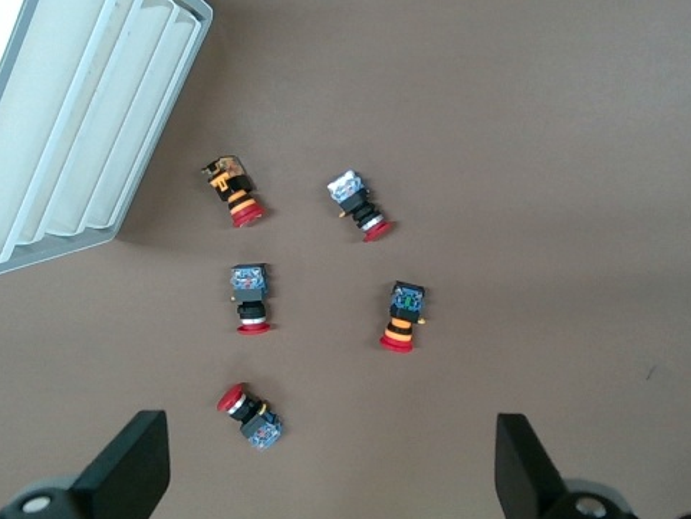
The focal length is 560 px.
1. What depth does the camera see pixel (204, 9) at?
0.582 meters
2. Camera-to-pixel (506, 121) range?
0.606 meters
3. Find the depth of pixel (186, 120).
0.630 meters
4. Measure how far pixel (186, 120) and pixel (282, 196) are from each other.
0.138 meters
